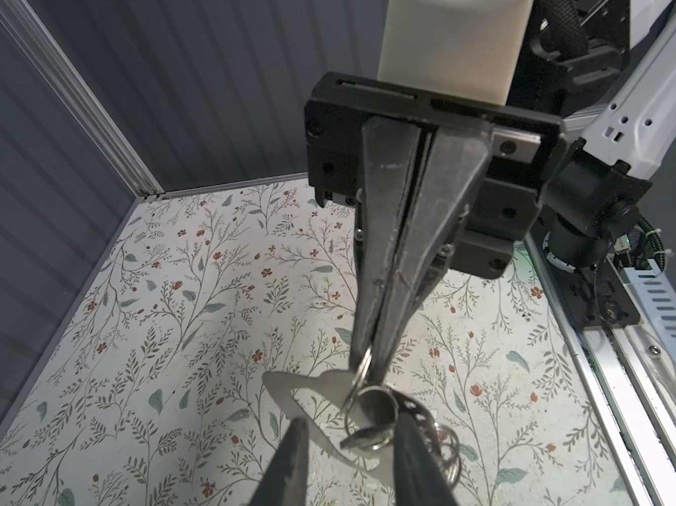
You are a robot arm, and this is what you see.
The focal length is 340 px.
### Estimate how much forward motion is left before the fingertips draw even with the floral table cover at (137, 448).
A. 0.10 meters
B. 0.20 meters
B.

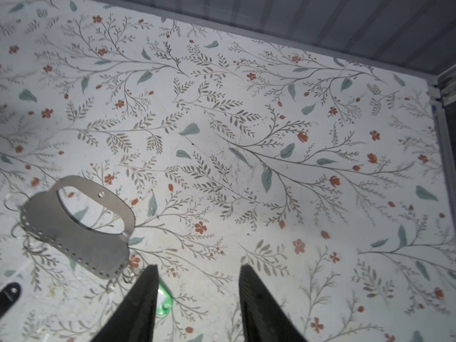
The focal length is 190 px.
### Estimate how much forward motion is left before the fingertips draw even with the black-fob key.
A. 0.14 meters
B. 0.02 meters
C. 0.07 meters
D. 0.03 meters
C.

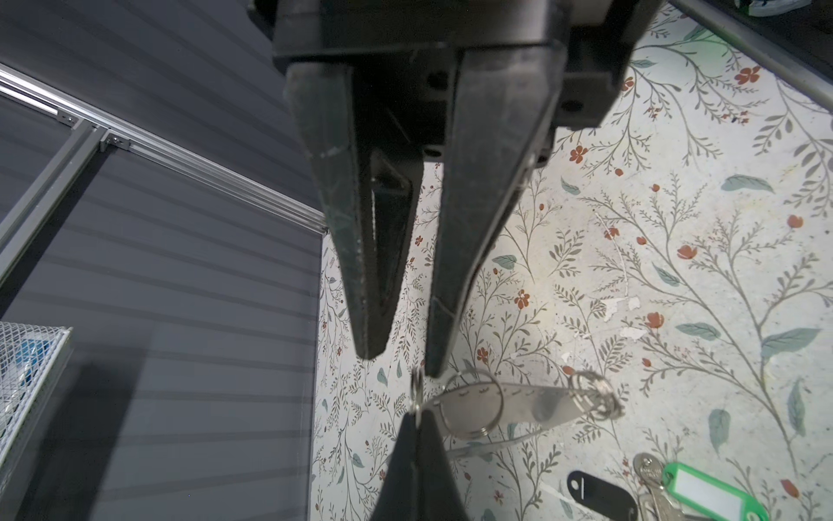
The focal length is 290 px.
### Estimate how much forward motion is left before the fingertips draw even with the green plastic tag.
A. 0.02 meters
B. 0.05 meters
B.

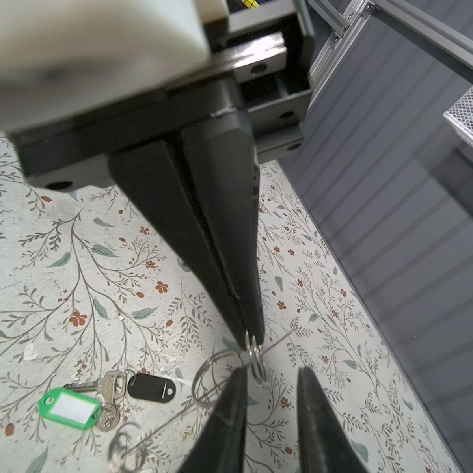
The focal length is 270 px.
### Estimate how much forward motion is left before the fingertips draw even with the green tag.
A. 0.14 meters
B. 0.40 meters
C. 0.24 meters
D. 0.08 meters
D.

